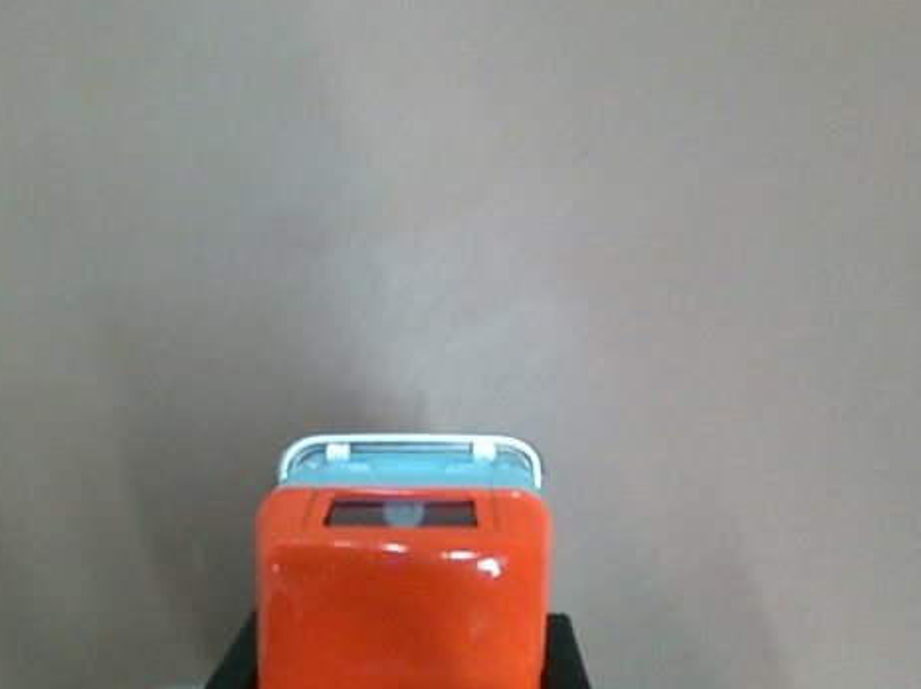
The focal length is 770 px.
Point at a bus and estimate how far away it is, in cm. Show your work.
Location: (403, 577)
Edge pixels: (258, 641), (543, 641)
Size in the image = 543 − 258 = 285 px
Physical size ≈ 4.2 cm
Distance from the camera = focal length × physical size / size in the image = 770 × 4.2 / 285 = 11.3 cm
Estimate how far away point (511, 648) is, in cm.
10.9
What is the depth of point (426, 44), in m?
0.212
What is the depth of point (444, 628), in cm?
10.7
